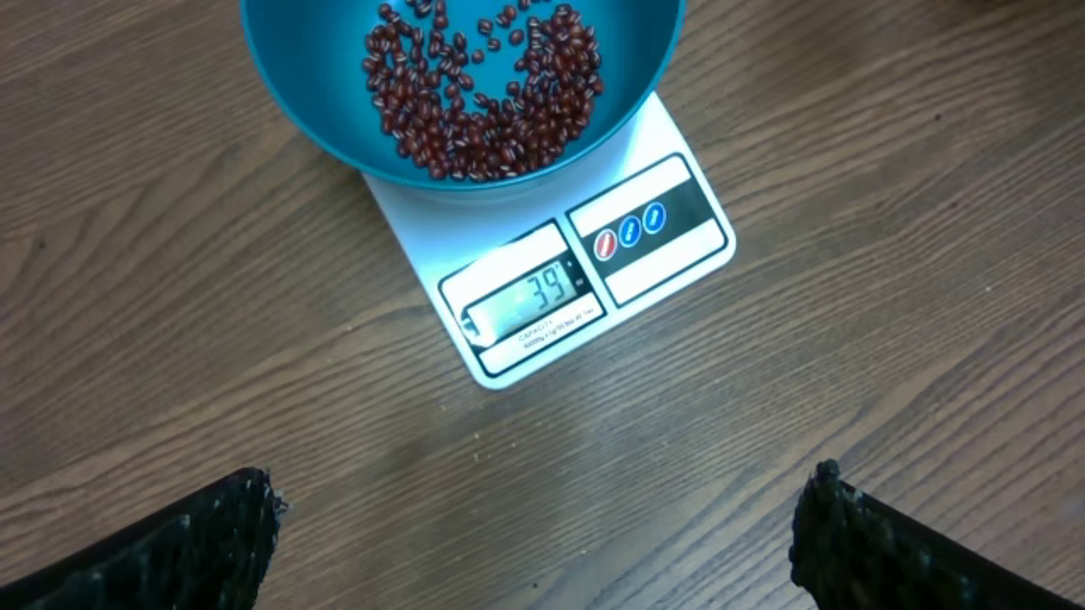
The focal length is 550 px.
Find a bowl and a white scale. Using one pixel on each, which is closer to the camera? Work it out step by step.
Bowl: pixel (302, 33), depth ≈ 23.1 cm
White scale: pixel (548, 255), depth ≈ 27.6 cm
Compare the depths: 23.1 < 27.6
Closer: bowl
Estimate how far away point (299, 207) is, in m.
0.298
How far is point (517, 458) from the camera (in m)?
0.284
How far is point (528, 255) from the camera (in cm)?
27.5
